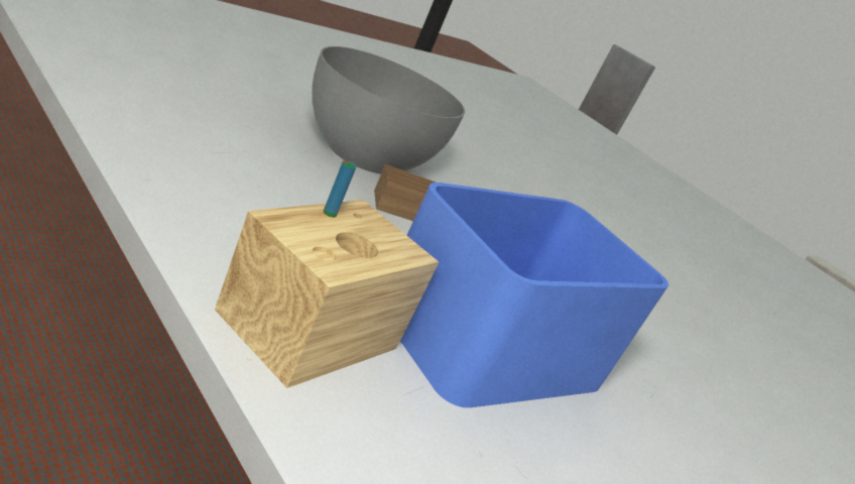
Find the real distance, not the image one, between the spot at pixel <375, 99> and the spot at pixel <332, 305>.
33.3 cm
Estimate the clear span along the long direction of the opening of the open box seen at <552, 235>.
16.1 cm
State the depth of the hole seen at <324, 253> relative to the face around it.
0.3 cm
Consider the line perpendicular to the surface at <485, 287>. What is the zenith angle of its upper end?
90 degrees
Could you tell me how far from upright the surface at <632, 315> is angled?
0 degrees
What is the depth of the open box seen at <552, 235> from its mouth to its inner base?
10.0 cm
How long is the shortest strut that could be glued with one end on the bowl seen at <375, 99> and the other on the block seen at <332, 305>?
20.9 cm
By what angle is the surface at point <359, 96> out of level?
89 degrees
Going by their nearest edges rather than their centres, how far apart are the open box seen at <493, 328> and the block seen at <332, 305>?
0.8 cm
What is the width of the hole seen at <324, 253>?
1.5 cm
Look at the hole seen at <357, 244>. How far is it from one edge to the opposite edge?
2.8 cm
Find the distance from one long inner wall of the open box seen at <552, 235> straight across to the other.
11.4 cm
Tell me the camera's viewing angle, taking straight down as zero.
65 degrees
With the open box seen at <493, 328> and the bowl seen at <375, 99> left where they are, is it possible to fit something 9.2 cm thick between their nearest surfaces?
yes
